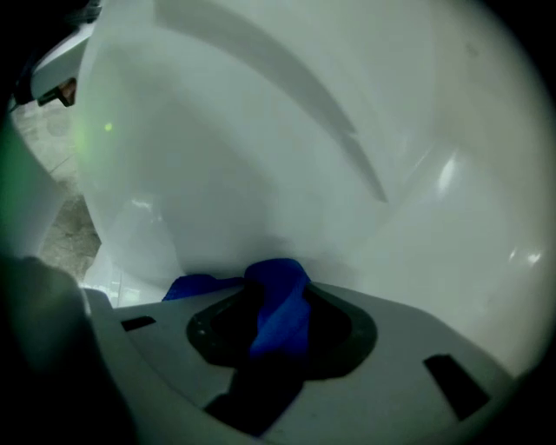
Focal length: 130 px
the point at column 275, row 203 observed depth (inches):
3.1
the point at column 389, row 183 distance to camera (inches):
2.9
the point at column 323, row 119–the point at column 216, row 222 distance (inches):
3.7
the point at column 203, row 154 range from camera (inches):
2.6
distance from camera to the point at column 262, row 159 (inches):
2.8
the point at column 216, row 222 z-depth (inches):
3.1
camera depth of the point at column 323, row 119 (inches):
2.7
